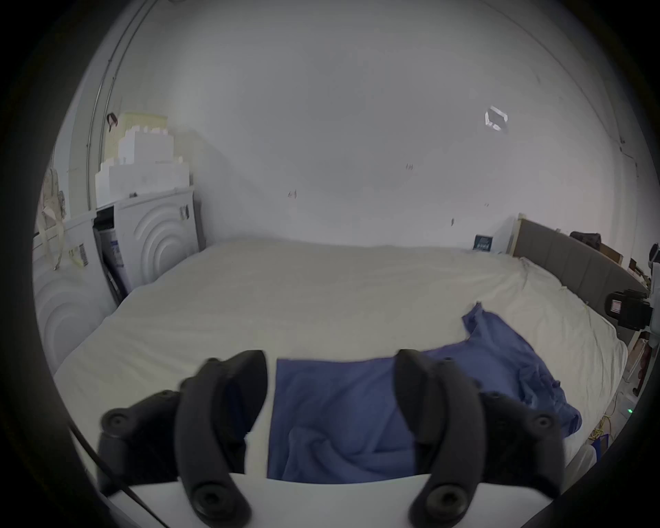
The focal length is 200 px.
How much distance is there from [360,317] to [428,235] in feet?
2.86

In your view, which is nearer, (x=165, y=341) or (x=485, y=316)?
(x=165, y=341)

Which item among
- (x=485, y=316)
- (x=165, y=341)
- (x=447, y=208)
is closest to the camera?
(x=165, y=341)

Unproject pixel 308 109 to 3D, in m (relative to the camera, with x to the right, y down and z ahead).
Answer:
(-0.120, -0.846, 0.837)

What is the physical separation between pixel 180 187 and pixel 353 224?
104.6cm

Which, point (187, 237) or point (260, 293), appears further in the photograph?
point (187, 237)

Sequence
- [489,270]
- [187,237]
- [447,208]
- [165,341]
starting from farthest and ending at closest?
[447,208] > [187,237] > [489,270] > [165,341]

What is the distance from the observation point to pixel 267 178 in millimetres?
1005

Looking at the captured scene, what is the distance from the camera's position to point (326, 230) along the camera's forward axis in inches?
43.76

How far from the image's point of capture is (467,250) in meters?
1.05

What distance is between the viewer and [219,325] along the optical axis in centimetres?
41.3

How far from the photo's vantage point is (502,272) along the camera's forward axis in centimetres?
74.7

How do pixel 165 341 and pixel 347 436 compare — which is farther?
pixel 165 341

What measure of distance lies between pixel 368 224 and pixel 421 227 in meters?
0.33

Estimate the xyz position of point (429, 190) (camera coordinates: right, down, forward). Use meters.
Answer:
(0.582, -0.435, 0.997)

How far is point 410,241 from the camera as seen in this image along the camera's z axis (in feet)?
3.66

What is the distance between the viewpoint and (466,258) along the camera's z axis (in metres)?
0.93

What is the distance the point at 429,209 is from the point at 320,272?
79.4 cm

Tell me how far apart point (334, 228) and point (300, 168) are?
0.39 metres

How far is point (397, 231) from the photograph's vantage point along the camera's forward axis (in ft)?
3.60

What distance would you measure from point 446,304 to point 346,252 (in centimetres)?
53.4

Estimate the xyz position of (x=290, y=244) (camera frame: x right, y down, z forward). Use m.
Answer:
(-0.213, -0.106, 1.031)

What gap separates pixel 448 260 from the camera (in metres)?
0.90
